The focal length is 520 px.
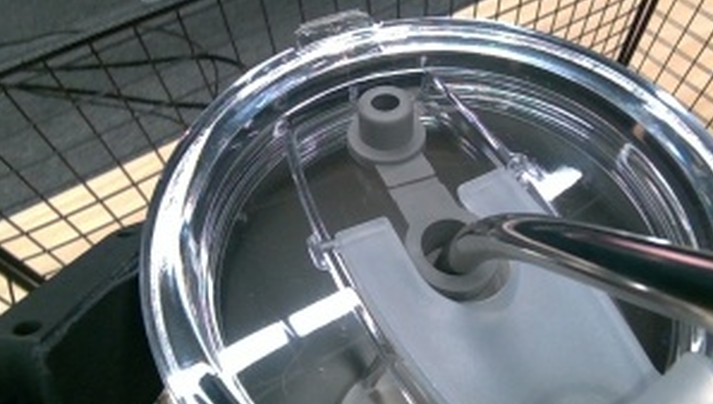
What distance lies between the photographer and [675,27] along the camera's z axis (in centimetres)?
36.9

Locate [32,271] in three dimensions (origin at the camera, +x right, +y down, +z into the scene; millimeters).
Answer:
(-109, 24, 181)

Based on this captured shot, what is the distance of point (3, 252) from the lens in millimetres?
172

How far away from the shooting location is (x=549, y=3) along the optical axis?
394mm

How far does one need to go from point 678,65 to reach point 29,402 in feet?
1.338

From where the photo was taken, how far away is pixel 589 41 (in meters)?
0.369

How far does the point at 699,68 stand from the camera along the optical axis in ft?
1.133

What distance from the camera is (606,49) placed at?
36.8 cm

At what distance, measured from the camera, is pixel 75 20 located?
149.0cm

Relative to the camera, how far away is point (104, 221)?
314mm

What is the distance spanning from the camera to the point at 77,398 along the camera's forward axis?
0.215ft

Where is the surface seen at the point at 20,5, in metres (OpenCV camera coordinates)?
(-0.955, -0.559, 1.547)

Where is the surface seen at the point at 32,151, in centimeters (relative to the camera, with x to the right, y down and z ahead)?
(-72.5, -11.2, 121.1)
